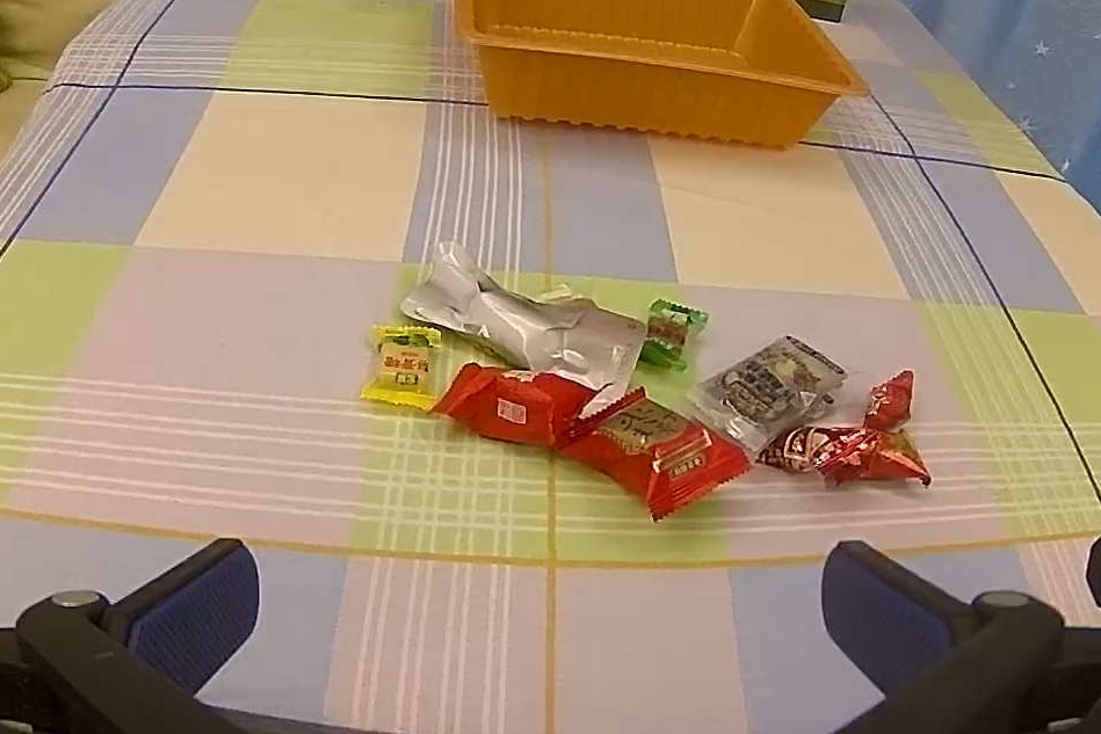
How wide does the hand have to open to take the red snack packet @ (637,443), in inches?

around 1.4 inches

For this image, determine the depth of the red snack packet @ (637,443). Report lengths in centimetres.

around 33.4 centimetres

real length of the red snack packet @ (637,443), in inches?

around 2.2 inches

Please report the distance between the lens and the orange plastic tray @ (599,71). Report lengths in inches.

around 20.3 inches

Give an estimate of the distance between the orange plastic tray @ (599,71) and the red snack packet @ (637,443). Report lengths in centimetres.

around 27.3 centimetres

